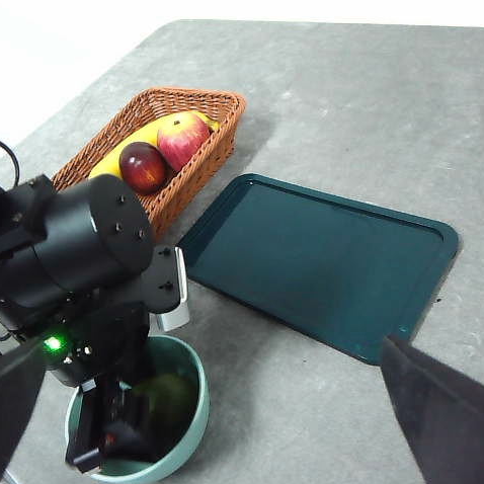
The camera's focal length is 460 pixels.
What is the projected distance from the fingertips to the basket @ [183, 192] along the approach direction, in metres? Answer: 0.427
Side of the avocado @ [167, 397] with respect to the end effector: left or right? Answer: left
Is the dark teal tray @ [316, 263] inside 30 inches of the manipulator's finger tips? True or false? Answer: True.
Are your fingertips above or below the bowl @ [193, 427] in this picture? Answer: Above.
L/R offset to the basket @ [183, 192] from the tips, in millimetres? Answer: left 35
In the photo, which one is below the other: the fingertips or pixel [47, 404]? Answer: Pixel [47, 404].
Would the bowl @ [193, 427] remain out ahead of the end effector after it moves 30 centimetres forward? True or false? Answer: False.
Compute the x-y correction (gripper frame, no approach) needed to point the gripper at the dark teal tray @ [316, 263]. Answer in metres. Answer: right 0.104 and down 0.114
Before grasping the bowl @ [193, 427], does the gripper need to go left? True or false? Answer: True.
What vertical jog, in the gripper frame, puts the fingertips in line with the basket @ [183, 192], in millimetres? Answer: down 71
